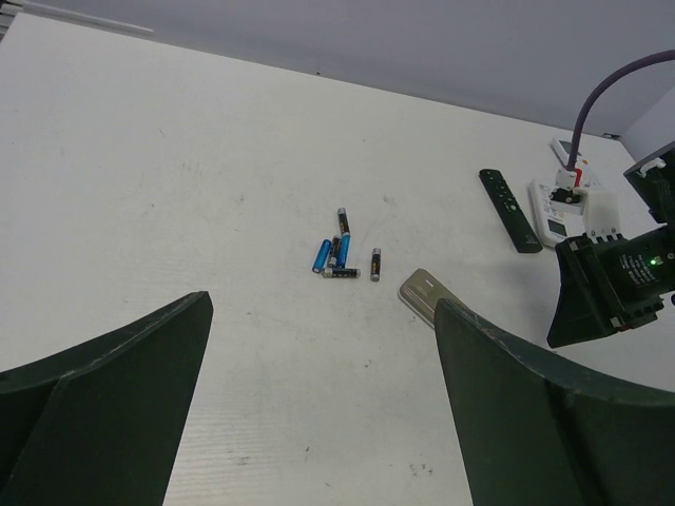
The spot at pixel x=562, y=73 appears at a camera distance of 76 centimetres.
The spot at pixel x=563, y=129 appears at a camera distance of 84 centimetres.
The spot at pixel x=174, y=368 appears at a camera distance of 12 centimetres.
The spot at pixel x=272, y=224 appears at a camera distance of 47 centimetres.
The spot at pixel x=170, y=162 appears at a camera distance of 47 centimetres.
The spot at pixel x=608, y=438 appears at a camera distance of 5 centimetres.
